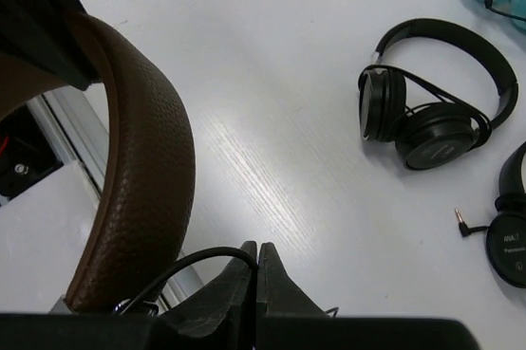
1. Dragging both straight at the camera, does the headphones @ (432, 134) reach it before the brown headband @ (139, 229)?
no
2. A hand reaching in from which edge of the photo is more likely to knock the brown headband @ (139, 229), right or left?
left
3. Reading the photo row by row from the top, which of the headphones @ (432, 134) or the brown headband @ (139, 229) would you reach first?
the headphones
